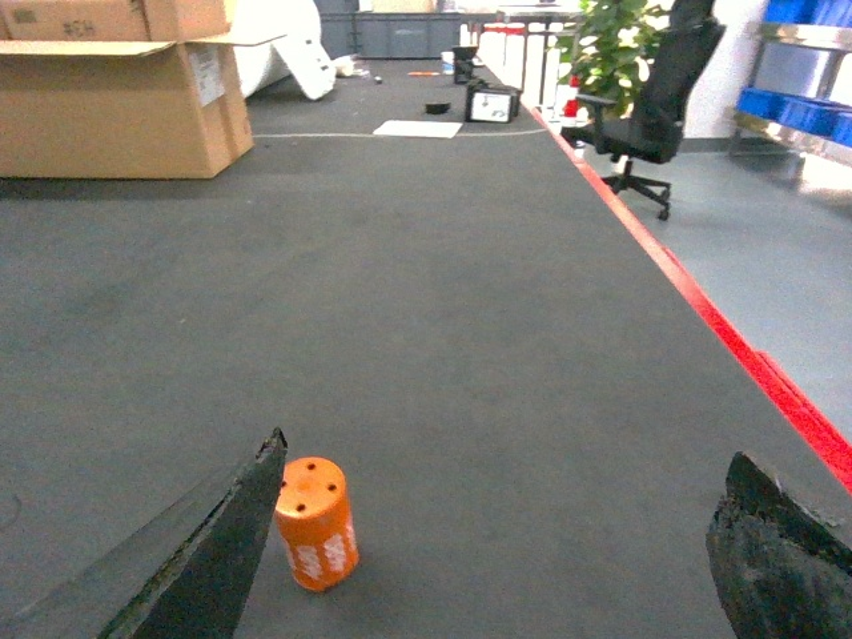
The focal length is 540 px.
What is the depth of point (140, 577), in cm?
6.6
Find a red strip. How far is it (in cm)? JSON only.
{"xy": [812, 425], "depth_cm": 48.6}
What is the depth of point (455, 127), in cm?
144.8
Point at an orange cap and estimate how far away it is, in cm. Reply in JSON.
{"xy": [312, 509], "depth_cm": 30.8}
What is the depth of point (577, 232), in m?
0.866
